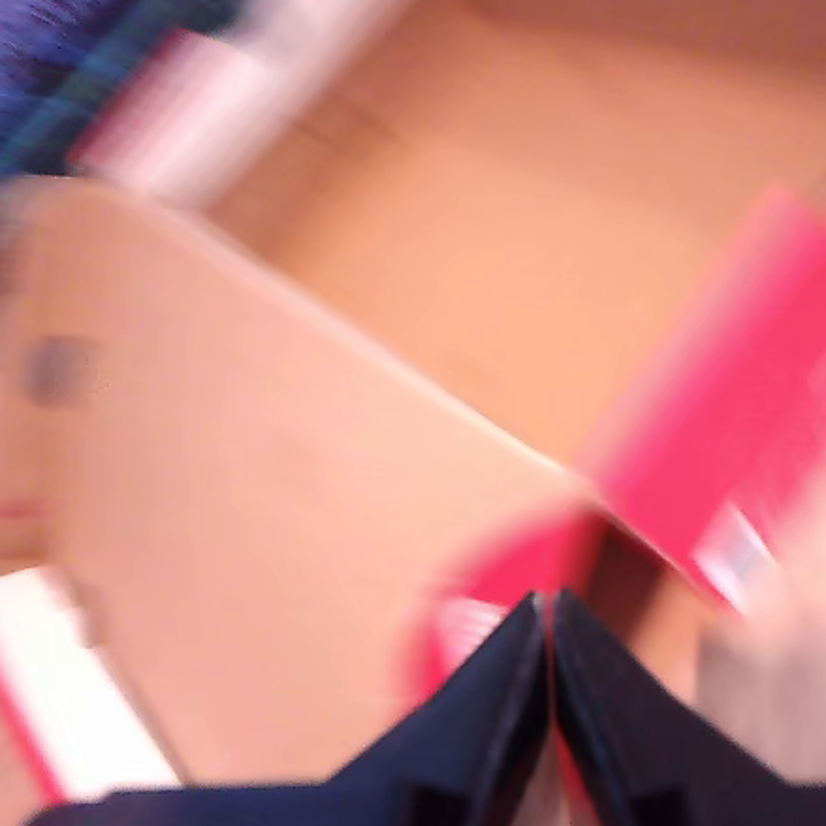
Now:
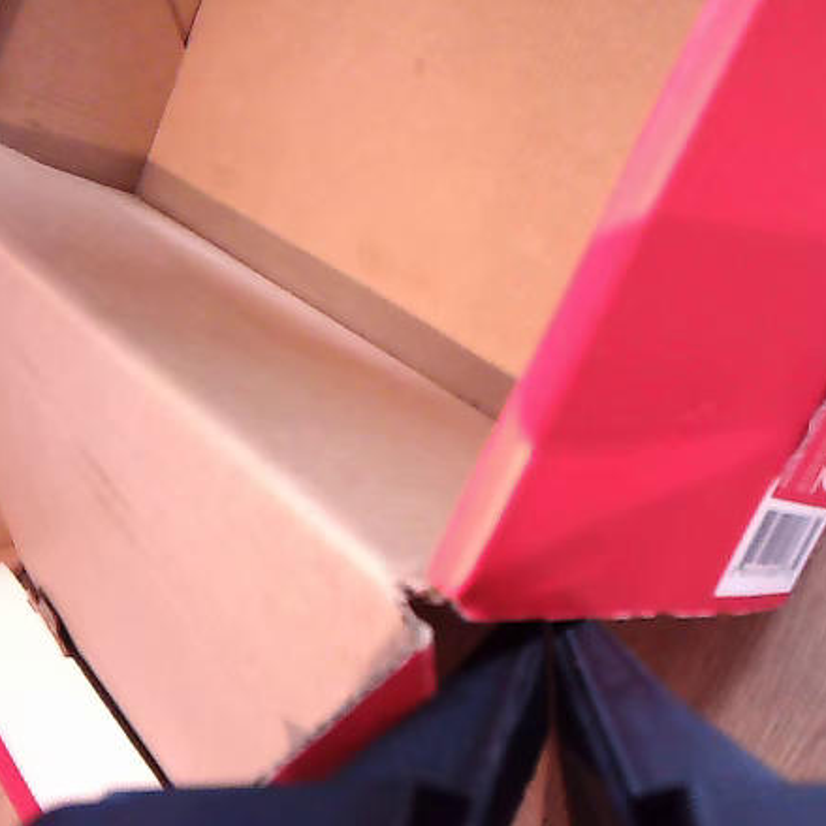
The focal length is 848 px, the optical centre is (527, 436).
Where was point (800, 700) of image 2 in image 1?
[716, 669]
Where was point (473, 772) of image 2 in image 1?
on the gripper
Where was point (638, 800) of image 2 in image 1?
on the gripper
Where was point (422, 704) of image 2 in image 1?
on the gripper
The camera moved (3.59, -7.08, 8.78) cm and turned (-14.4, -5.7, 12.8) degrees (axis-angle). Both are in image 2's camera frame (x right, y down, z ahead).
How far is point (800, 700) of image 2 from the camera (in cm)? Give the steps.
In image 1: (716, 669)
Lens distortion: small
Without the rotation = (716, 669) rotated by (14.4, 5.7, -12.8) degrees = (823, 399)
Shift in y = 399 − 700 = -301 px
Pixels from centre = 399 − 436 = -37 px
Depth = (focal length × move down − pixels from centre × move ahead) ÷ shift = (848 × (-7.08) − (-37) × 8.78) ÷ (-301) = (-6003.84 − (-324.86)) ÷ (-301) = -5678.98 ÷ (-301) = 18.9 cm
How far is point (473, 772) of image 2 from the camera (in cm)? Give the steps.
In image 1: it moves with the camera, so can't triangulate
Depth by eye ≈ 8.1 cm
